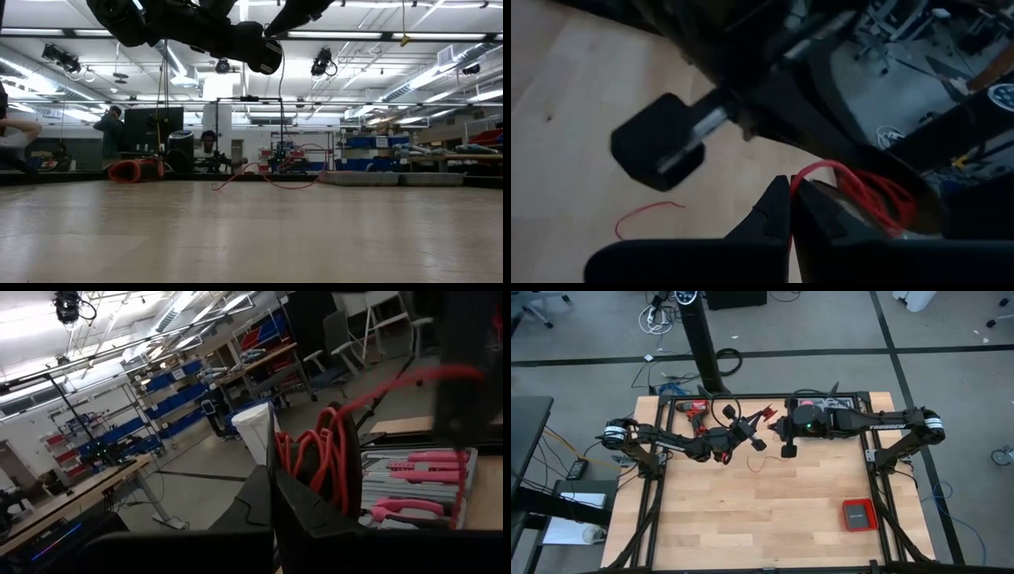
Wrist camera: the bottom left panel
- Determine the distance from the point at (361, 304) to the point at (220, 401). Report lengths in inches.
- around 109.2 in
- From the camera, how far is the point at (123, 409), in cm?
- around 499.9 cm
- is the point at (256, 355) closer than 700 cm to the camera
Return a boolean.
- true
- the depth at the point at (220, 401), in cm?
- around 386.5 cm
